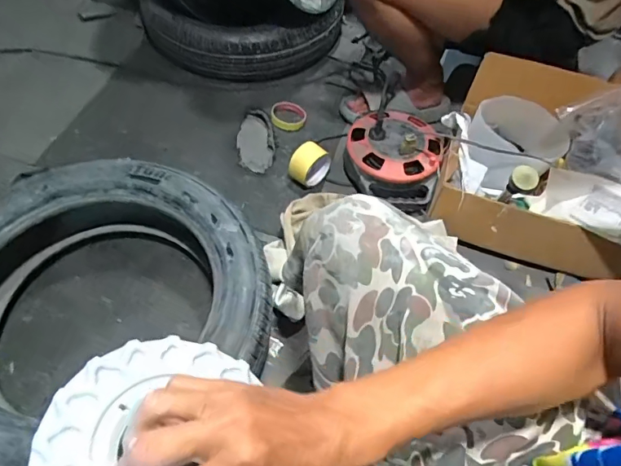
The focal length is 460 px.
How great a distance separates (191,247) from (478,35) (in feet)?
2.191

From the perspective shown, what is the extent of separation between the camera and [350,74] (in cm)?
122.9

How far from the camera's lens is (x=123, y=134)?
39.67 inches

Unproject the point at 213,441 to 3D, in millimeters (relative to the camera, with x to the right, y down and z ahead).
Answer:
(-54, 116, 257)

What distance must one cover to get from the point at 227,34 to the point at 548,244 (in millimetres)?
838

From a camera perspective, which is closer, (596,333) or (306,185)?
(596,333)

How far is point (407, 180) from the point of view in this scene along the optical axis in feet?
3.086

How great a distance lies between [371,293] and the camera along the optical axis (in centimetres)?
42.8

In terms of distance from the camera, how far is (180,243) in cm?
85.8

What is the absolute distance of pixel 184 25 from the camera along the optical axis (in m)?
1.090

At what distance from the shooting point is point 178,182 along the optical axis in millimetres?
776

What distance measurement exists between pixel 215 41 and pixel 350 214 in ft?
2.673

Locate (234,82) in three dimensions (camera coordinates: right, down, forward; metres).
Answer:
(-0.196, -0.387, 1.193)

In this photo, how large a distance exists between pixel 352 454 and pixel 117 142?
2.968 feet

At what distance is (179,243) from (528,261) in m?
0.672

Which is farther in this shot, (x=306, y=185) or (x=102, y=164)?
(x=306, y=185)

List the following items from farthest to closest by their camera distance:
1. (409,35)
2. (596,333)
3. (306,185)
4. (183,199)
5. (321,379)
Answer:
1. (306,185)
2. (409,35)
3. (183,199)
4. (321,379)
5. (596,333)

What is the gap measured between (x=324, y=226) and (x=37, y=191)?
1.809 ft

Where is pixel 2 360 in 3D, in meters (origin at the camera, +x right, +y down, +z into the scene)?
(-0.491, 0.203, 0.736)

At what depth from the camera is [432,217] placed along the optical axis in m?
0.901

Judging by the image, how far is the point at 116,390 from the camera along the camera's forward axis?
324mm

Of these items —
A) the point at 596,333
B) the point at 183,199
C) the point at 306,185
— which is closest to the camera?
the point at 596,333
